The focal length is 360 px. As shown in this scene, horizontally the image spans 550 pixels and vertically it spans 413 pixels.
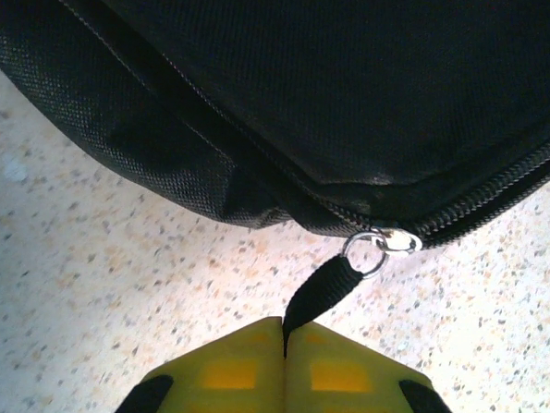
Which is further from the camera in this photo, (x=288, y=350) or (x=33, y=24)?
(x=33, y=24)

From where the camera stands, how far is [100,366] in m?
0.14

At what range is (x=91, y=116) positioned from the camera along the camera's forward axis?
0.12 m

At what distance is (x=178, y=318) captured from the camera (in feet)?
0.48

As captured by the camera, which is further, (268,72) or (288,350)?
(268,72)

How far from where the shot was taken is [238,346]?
75mm

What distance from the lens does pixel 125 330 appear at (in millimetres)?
144

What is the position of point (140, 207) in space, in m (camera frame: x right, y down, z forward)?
(-0.051, 0.000, 0.138)

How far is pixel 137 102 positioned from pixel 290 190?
6.0 centimetres

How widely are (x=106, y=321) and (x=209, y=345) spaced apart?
0.284ft

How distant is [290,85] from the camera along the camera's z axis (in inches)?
4.48

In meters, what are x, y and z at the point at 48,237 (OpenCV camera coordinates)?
(-0.085, 0.012, 0.135)

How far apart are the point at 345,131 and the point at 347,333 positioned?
93 mm

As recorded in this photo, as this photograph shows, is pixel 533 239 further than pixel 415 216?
Yes

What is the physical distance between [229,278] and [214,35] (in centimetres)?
9.0

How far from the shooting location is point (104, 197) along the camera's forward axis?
0.14 meters

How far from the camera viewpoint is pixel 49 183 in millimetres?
132
